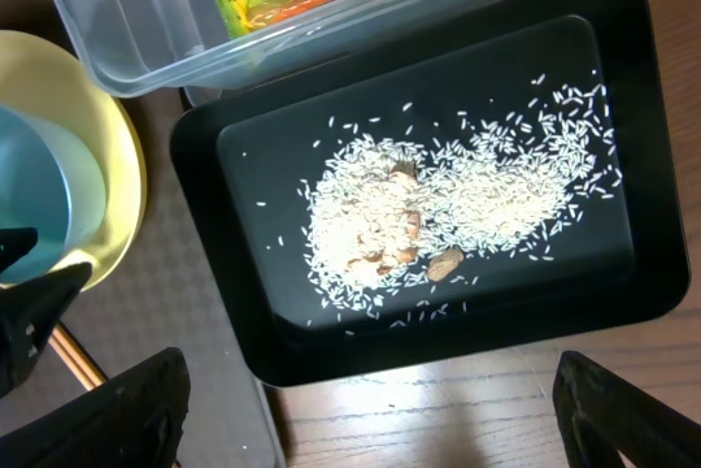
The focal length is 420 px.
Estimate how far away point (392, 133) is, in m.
0.269
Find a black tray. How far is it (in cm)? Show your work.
Position in the image: (464, 65)
Opposite edges: (201, 231), (667, 143)
Size in pixels = √((667 − 201)² + (231 − 143)²) = 474 px
Physical size ≈ 27.3 cm
Distance from the camera = focal length × physical size ÷ size in pixels = 420 × 27.3 ÷ 474 = 24.2 cm
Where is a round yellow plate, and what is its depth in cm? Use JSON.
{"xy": [16, 70], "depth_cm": 29.0}
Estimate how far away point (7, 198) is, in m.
0.316
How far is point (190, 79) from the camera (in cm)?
20.0
